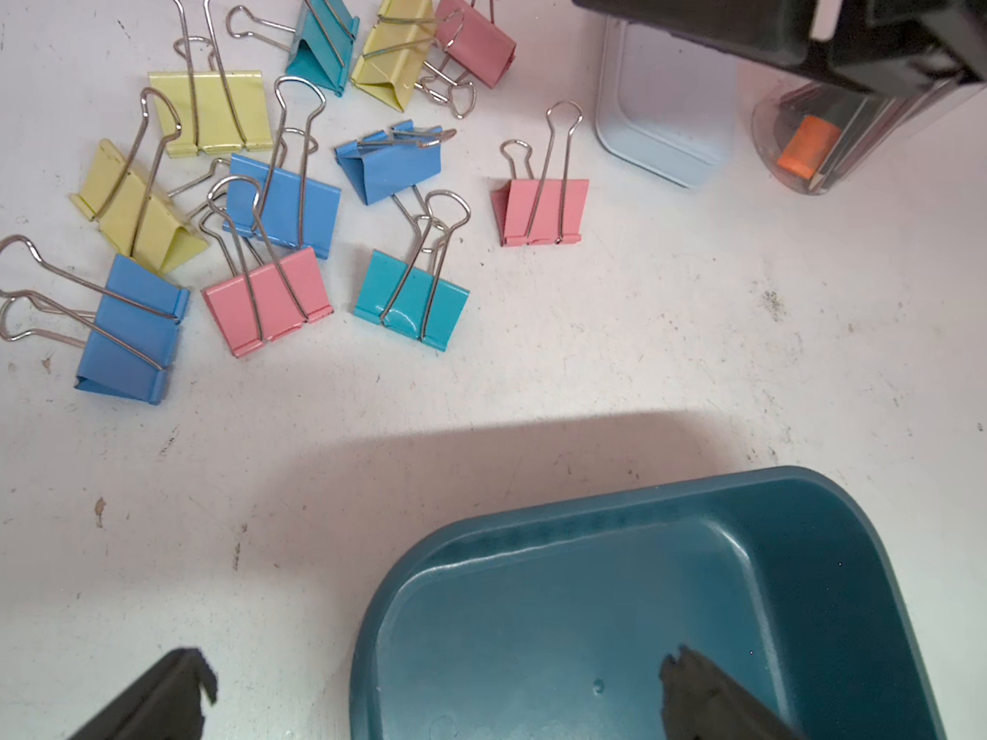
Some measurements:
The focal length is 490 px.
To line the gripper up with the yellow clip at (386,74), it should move 2.3cm left and 11.7cm up.
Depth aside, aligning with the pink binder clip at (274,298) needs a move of 7.1cm left and 2.6cm up.
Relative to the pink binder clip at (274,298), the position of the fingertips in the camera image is lower.
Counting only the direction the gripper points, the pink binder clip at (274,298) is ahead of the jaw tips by 16.1cm.
